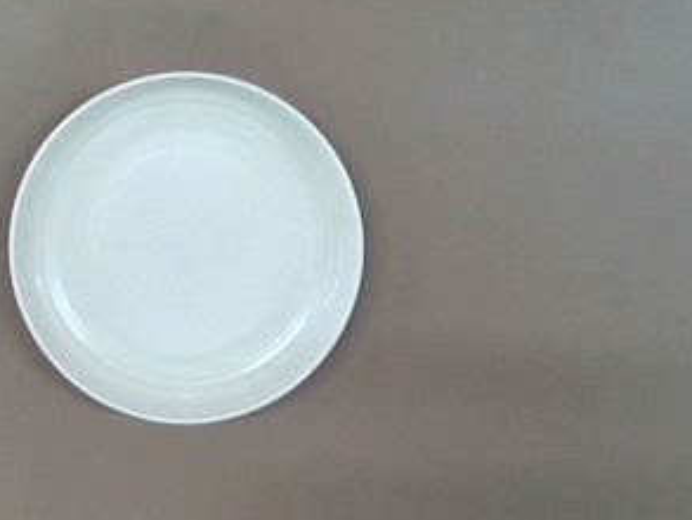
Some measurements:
What distance separates the spot at [608, 197] from the camera?
Answer:
0.571 m
Check whether the distance from the camera to the spot at [57, 225] is below 0.3 m.
Answer:
no
What's the depth to the spot at [494, 13]?
Answer:
0.543 m
Looking at this photo, what's the depth of the spot at [428, 24]?
Answer:
0.538 m
Are the camera and the spot at [598, 407] separated by more than 0.3 m?
Answer:
yes
Is distance camera to the spot at [560, 34] smaller than 0.26 m?
Answer:
no
Quick one: depth of the spot at [102, 93]?
Answer:
0.486 m
Can you estimate how far the spot at [598, 407] is from the spot at [428, 24]?
Answer:
0.253 m
